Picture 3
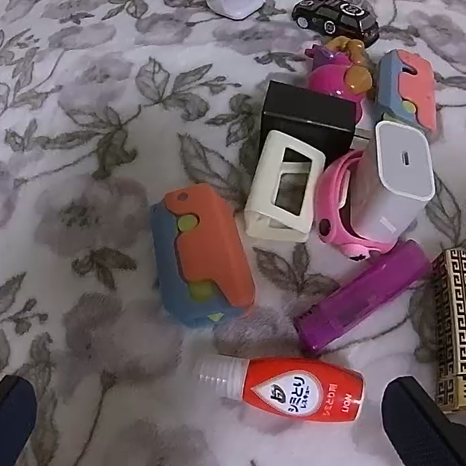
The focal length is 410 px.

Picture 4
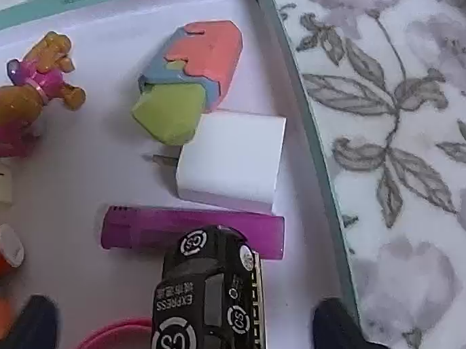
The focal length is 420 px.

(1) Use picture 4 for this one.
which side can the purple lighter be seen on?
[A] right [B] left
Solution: B
